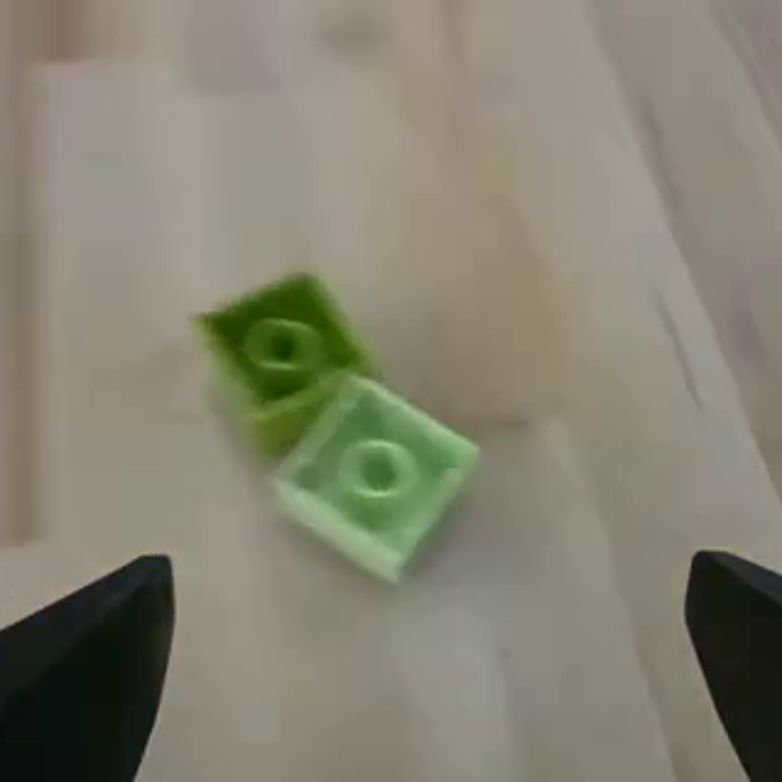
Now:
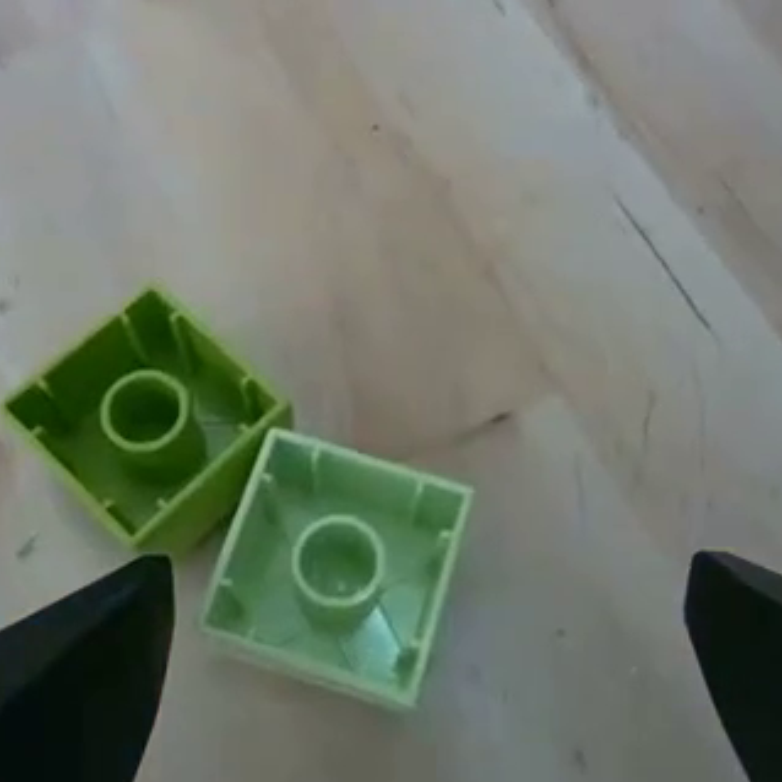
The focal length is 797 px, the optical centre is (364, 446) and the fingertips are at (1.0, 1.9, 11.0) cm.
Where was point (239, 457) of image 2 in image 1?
[329, 387]
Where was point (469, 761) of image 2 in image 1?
[425, 632]
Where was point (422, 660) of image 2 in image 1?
[412, 544]
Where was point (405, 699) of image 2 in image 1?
[390, 564]
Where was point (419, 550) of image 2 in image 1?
[430, 477]
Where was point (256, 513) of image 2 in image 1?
[332, 425]
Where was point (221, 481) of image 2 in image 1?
[316, 399]
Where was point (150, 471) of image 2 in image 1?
[272, 381]
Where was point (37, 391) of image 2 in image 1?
[222, 312]
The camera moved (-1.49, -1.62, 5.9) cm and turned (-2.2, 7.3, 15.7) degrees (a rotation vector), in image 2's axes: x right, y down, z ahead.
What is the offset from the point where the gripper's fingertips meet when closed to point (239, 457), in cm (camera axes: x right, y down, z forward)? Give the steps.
In image 1: (329, 387)
Lens distortion: small
Corrected for the turn = (329, 387) rotated by (2.2, -7.3, -15.7) degrees = (208, 381)
Shift in y = 381 - 457 = -76 px
Pixels from centre = 381 - 446 = -65 px
Depth = (focal length * move down - pixels from centre * move ahead) / shift = (797 * (-1.62) - (-65) * 5.9) / (-76) = (-1291.14 - (-383.5)) / (-76) = -907.64 / (-76) = 11.9 cm
Right of the camera = (x - centre x) * depth / focal length = (239 - 364) * 11.9 / 797 = -1.9 cm
Down from the camera = (y - centre y) * depth / focal length = (457 - 446) * 11.9 / 797 = 0.2 cm
From the fingertips = (right, down, depth) - fingertips = (-1.9, 0.2, 11.9) - (1.0, 1.9, 11.0) = (-2.9, -1.7, 0.9) cm
Between the fingers? maybe
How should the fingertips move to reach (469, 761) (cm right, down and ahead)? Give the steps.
In image 1: (425, 632)
Lens distortion: small
Corrected for the turn = (425, 632) rotated by (2.2, -7.3, -15.7) degrees = (368, 590)
Shift in y = 590 - 761 = -171 px
Pixels from centre = 590 - 446 = 144 px
Depth = (focal length * move down - pixels from centre * move ahead) / shift = (797 * (-1.62) - 144 * 5.9) / (-171) = (-1291.14 - 849.6) / (-171) = -2140.74 / (-171) = 12.5 cm
Right of the camera = (x - centre x) * depth / focal length = (469 - 364) * 12.5 / 797 = 1.6 cm
Down from the camera = (y - centre y) * depth / focal length = (761 - 446) * 12.5 / 797 = 4.9 cm
From the fingertips = (right, down, depth) - fingertips = (1.6, 4.9, 12.5) - (1.0, 1.9, 11.0) = (0.6, 3.0, 1.5) cm
Between the fingers? no
